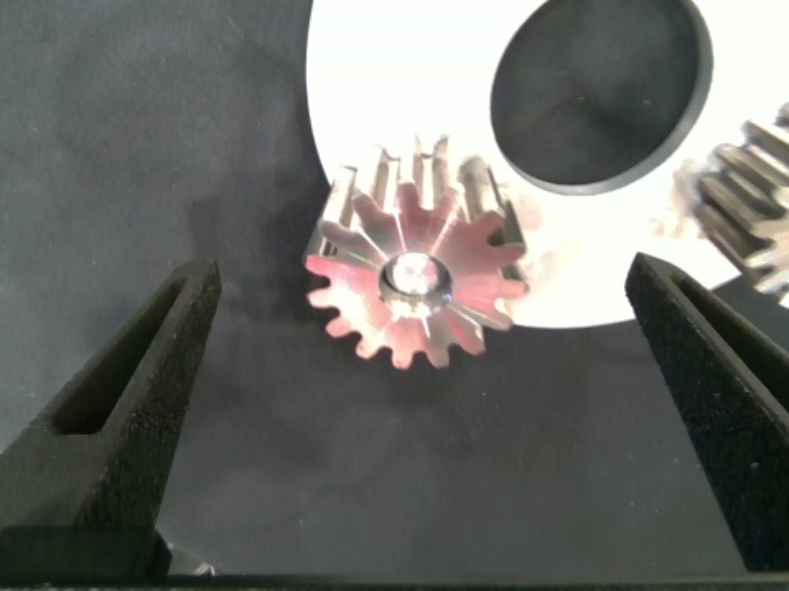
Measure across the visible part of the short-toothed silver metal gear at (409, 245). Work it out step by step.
Real span ≈ 5.3 cm
Edges: (389, 156), (437, 366)
Span in pixels = √((437 - 389)² + (366 - 156)²) = 215 px
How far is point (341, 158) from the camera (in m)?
0.139
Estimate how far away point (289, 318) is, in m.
0.178
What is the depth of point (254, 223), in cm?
15.8
